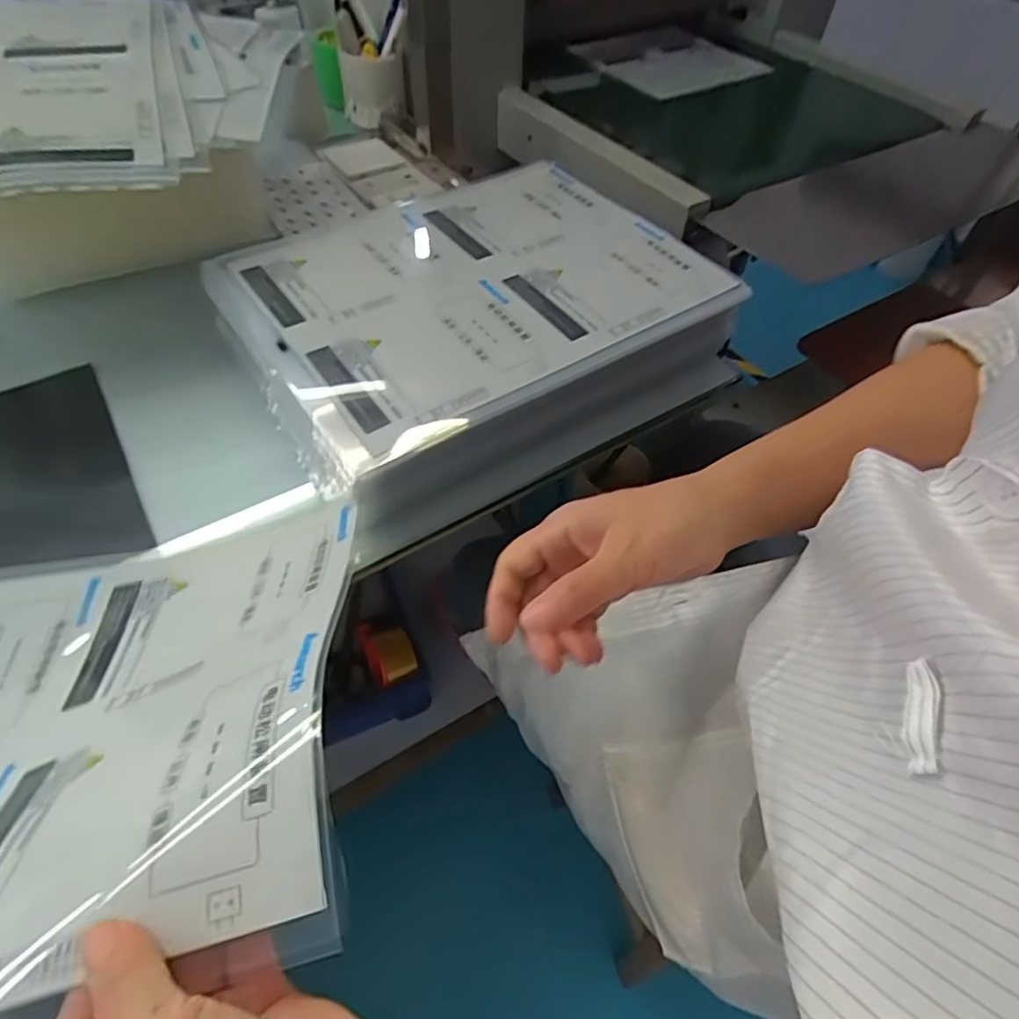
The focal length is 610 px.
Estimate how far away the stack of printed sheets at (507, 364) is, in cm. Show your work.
Opposite edges: (321, 492), (742, 285)
Actual size ≈ 42.6 cm
Size in pixels = √((742 - 321)² + (492 - 285)²) = 469 px
Distance from the camera = focal length · actual size / size in pixels = 610 · 42.6 / 469 = 55.4 cm
